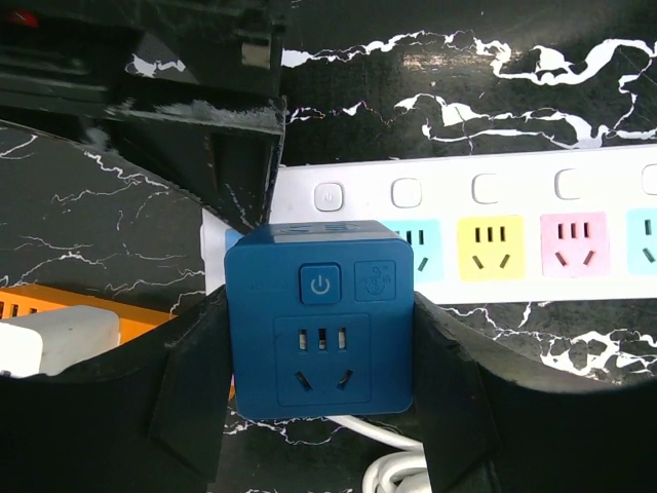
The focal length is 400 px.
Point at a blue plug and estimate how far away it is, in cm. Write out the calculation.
Location: (320, 292)
Endpoints: (230, 323), (412, 315)
Size in pixels = √((412 - 230)² + (323 - 315)²) = 182 px
Real size ≈ 5.7 cm
Depth = focal length × real size / size in pixels = 400 × 5.7 / 182 = 12.5 cm
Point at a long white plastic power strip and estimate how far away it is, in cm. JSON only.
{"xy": [610, 180], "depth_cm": 21.6}
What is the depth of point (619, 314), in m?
0.230
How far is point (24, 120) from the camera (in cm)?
12.4
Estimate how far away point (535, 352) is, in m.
0.235
